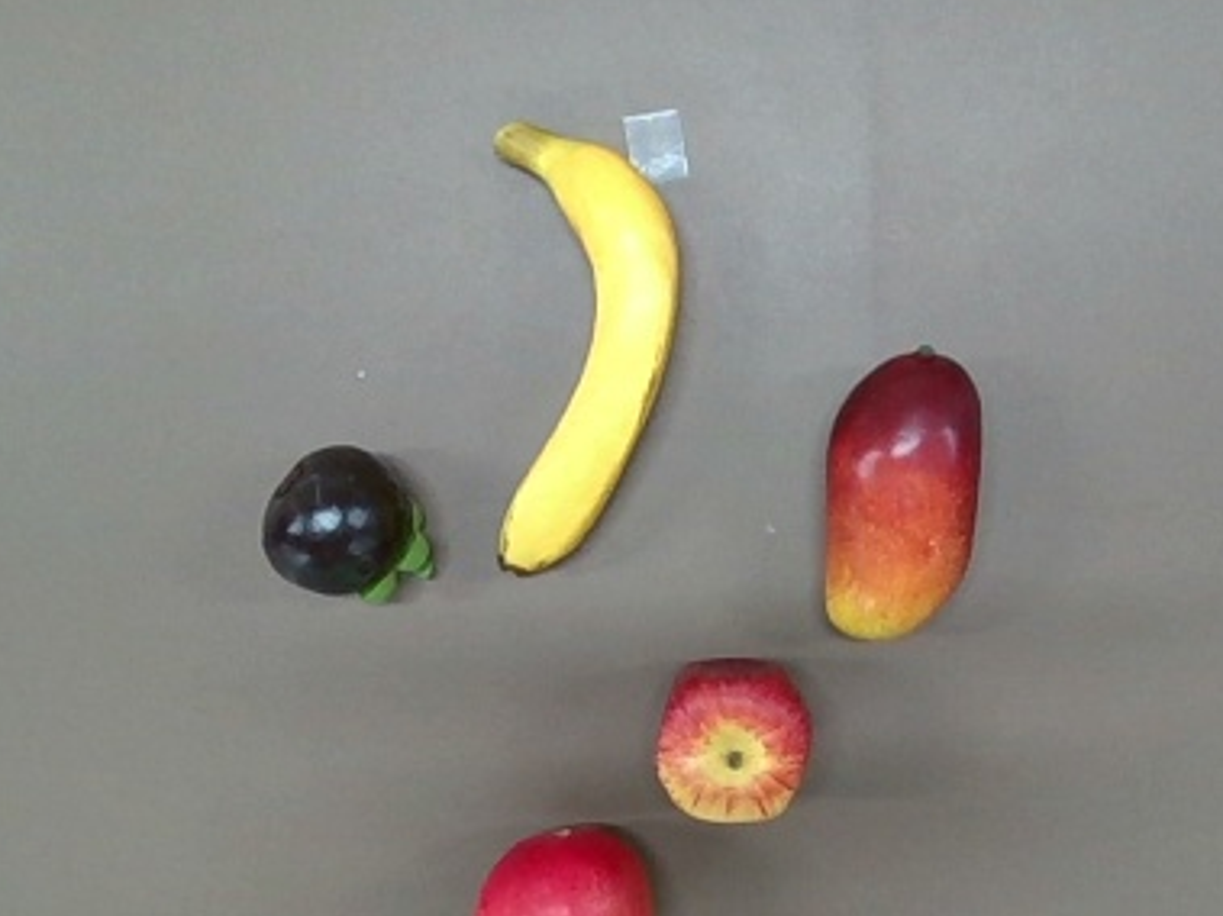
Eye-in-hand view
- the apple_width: 0.061 metres.
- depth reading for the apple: 0.503 metres.
